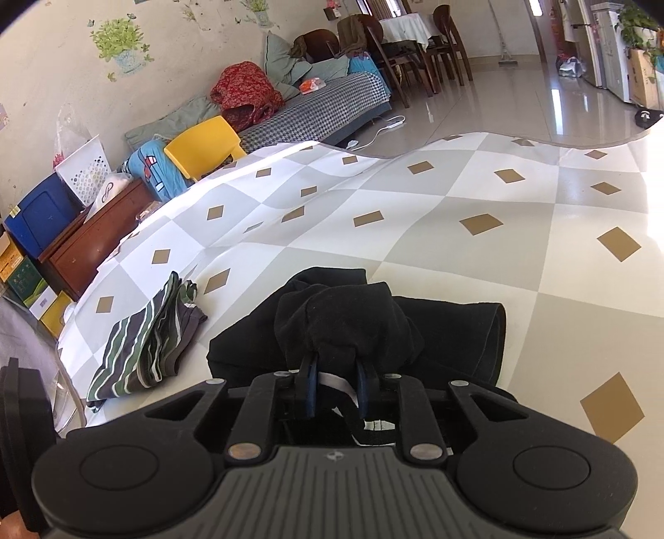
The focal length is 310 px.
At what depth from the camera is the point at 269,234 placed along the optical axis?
0.52 m

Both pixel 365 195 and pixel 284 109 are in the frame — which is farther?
pixel 284 109

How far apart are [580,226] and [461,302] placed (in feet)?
0.59

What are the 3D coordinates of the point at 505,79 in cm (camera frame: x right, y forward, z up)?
(168.6, 217.2, 204.8)

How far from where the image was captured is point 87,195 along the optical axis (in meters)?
0.86

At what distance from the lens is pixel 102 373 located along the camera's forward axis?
38.0 cm

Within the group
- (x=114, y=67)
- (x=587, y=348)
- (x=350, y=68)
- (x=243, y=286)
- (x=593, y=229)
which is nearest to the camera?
(x=587, y=348)

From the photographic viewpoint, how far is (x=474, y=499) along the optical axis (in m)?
0.04

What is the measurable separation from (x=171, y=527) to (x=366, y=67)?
91.78 inches

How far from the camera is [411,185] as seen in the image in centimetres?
50.0

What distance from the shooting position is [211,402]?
7.3cm

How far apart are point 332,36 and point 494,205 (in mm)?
2322

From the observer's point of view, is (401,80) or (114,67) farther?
(401,80)

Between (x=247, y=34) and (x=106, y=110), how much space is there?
1228mm

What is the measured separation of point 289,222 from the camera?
0.54 meters

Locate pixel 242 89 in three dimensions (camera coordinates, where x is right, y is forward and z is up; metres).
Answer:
(-0.472, 1.305, 1.021)

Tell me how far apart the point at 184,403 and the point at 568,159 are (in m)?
0.68

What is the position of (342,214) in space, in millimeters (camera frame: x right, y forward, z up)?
(15, 494, 119)

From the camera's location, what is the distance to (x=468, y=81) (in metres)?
2.31

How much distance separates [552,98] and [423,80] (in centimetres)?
108.6

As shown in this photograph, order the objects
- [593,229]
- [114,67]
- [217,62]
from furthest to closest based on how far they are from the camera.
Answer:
1. [217,62]
2. [114,67]
3. [593,229]

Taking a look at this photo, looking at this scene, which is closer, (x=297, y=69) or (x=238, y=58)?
(x=238, y=58)

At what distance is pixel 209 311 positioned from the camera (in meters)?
0.42
